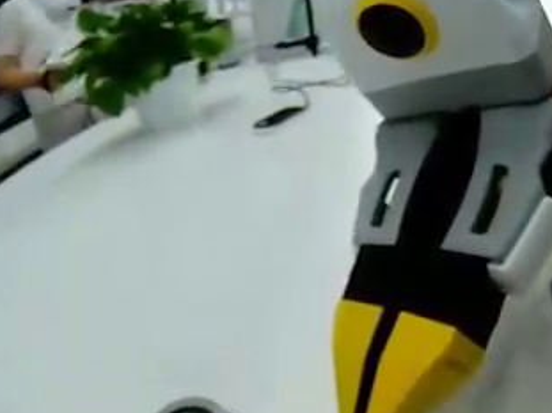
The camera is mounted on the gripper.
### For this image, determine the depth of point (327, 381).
~16.0 cm

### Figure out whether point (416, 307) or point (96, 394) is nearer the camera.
point (416, 307)

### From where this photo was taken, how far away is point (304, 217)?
~30.7 cm

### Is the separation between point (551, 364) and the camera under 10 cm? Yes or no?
no

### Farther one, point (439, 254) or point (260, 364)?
point (260, 364)

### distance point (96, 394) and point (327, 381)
~13.1 cm

